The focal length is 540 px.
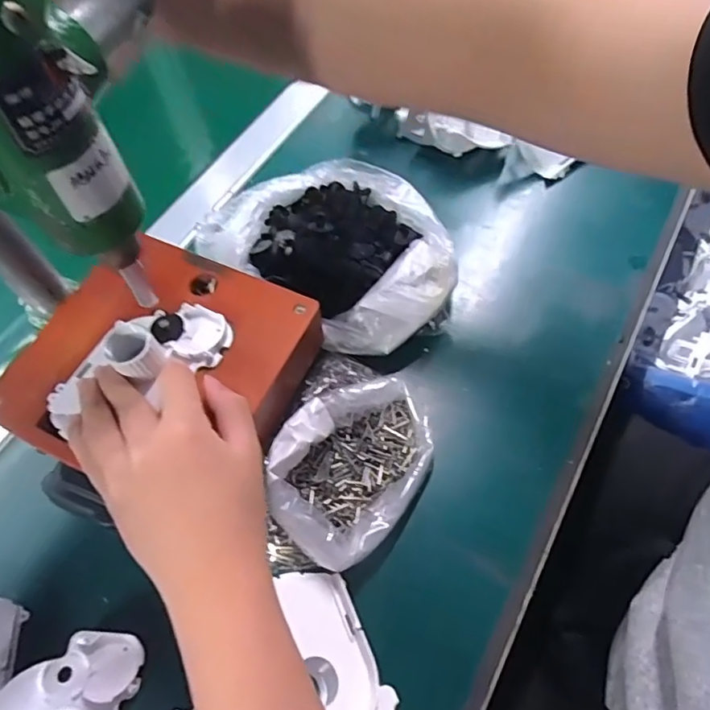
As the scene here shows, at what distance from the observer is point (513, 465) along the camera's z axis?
360 millimetres

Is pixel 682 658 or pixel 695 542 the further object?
pixel 695 542

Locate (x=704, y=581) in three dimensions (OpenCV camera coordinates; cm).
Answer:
(17.1, 11.1, 26.3)

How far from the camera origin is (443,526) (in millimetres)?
341

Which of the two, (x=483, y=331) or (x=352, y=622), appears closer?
(x=352, y=622)

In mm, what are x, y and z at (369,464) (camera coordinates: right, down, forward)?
(9, 72, 352)

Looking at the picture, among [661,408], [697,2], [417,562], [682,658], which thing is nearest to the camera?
[697,2]

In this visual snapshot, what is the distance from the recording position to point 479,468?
362mm

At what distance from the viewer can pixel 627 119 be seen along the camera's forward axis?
25.1 centimetres

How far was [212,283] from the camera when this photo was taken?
1.152 feet

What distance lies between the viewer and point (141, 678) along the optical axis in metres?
0.302

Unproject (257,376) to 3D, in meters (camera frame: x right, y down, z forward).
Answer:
(-0.057, 0.012, 0.314)

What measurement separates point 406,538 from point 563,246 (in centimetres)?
26.6

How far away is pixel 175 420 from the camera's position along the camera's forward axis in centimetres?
25.5

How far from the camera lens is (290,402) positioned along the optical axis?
0.356 meters

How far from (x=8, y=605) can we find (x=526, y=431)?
1.103 ft

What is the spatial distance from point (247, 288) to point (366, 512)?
0.525 feet

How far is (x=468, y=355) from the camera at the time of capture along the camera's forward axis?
403 mm

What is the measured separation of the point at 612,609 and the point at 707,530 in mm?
182

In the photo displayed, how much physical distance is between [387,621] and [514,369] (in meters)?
0.194

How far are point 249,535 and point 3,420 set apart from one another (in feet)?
0.552

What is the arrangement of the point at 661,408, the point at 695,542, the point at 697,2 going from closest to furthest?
the point at 697,2 → the point at 695,542 → the point at 661,408

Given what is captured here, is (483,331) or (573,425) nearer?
(573,425)
